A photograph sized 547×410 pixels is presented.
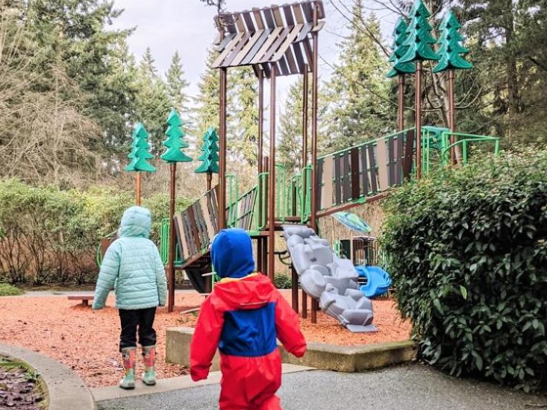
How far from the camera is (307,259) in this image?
28.4ft

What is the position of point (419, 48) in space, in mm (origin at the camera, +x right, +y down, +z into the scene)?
(2677, -2894, 10866)

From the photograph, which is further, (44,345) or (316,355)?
(44,345)

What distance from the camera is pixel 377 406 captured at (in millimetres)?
4519

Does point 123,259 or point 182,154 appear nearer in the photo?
point 123,259

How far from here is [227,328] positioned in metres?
3.11

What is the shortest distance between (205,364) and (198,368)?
0.04 meters

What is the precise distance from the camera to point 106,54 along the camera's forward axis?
31236 mm

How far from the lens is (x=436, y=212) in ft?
17.9

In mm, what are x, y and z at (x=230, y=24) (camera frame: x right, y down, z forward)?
(-776, -3264, 10553)

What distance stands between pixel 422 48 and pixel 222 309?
29.7 feet

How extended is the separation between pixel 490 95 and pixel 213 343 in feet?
82.6

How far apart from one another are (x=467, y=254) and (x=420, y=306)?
0.70m

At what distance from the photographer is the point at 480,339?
16.9 ft

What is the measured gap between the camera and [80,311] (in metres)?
11.1

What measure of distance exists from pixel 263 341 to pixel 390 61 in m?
11.0

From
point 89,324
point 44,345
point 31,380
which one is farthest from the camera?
point 89,324

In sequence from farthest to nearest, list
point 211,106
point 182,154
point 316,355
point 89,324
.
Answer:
point 211,106 > point 182,154 > point 89,324 > point 316,355

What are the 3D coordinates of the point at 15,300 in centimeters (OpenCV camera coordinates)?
(-587, 216, 1292)

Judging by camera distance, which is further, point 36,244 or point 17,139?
point 17,139

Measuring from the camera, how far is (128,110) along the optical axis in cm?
3273

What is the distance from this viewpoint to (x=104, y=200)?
711 inches

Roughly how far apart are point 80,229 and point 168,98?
24274mm
